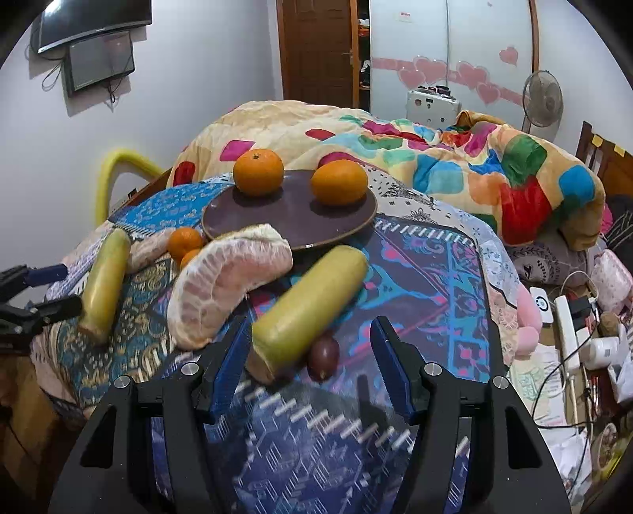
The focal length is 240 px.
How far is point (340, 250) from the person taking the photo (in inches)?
7.20

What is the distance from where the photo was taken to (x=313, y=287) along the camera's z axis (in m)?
0.154

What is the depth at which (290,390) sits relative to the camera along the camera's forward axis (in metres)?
0.135

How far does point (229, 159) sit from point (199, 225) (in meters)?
0.376

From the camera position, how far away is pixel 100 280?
155 millimetres

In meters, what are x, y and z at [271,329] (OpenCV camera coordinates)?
(-0.021, 0.036, 0.129)

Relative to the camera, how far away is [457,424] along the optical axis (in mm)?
45

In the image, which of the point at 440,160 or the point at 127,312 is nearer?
the point at 127,312

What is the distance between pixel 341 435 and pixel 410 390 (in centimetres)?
7.6

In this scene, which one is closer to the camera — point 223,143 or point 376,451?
point 376,451

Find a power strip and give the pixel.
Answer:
(570, 328)

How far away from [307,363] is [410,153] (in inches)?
20.61

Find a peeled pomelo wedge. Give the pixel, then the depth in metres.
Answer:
[226,285], 0.167 metres

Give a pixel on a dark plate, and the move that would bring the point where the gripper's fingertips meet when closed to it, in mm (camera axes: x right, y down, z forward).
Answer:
(293,216), offset (-19, -89, 145)

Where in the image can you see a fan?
(542, 99)

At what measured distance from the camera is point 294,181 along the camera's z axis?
0.329m

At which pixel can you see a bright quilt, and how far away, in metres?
(455, 166), 0.473 metres

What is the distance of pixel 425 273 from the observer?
0.655 ft

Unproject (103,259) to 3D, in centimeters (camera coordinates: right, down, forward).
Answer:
(-18.9, -0.3, 16.5)

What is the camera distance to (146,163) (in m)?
1.100

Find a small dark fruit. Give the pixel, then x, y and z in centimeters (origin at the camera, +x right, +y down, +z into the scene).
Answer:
(323, 356), at (0.8, 5.6, 13.8)

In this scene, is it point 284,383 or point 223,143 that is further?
point 223,143

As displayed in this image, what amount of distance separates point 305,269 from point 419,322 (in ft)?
0.341
